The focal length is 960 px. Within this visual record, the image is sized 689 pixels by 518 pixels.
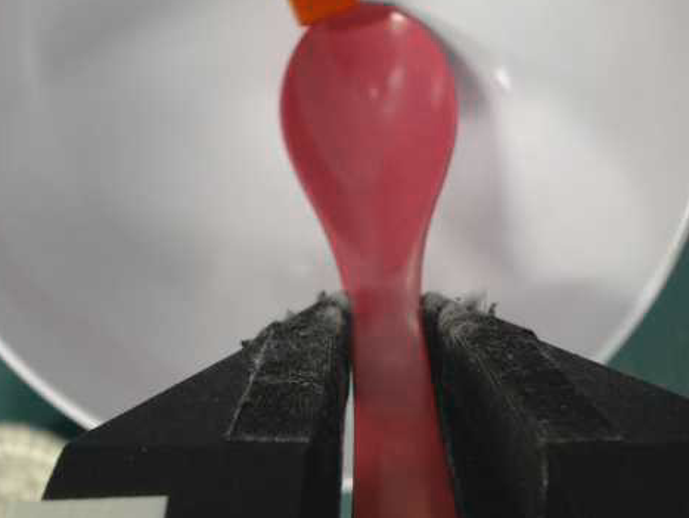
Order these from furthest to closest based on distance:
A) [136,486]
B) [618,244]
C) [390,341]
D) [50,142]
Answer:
[50,142] > [618,244] > [390,341] > [136,486]

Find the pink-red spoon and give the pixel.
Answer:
(371,118)

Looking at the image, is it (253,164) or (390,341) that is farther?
(253,164)

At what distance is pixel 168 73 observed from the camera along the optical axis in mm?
226

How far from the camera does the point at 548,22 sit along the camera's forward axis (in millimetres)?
205

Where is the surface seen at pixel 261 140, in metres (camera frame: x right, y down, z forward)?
(-0.020, -0.028, 0.231)

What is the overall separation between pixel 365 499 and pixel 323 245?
103mm

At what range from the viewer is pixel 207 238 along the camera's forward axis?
0.227 meters

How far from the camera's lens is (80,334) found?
19.9 cm

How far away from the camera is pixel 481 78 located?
21.9cm

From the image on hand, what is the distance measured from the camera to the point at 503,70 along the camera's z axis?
21.6cm

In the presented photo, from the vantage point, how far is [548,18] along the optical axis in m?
0.205

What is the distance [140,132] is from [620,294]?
11.5cm

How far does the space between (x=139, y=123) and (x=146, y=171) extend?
1.1cm

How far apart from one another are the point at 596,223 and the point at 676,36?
3.9 centimetres

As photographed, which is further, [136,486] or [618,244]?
[618,244]

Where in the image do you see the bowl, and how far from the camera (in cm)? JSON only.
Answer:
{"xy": [86, 179], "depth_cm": 21.5}

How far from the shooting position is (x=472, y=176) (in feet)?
0.730

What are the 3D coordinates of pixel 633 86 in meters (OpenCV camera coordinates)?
(0.056, -0.034, 0.189)
